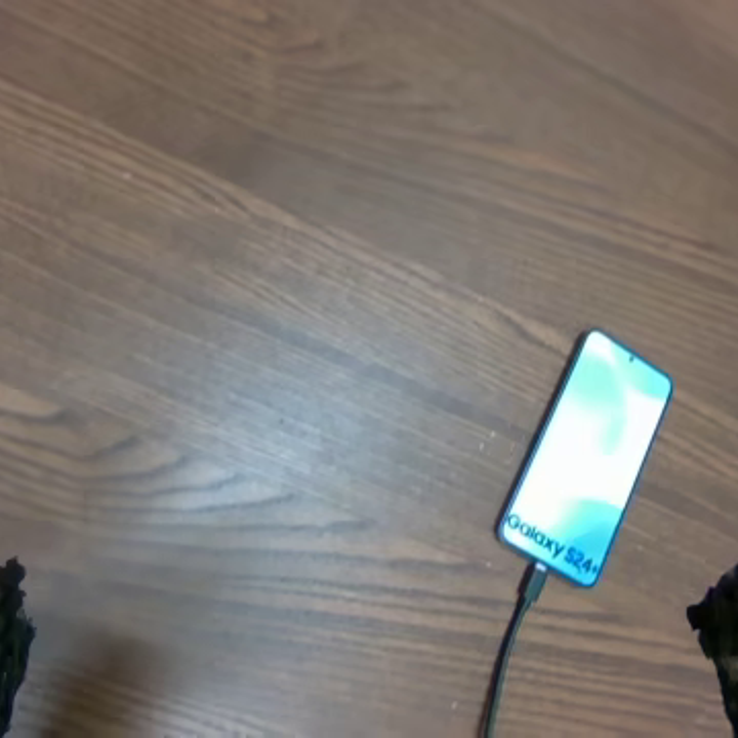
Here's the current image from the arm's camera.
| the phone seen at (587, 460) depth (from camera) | 43.3cm. |
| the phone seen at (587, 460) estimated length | 15.4cm. |
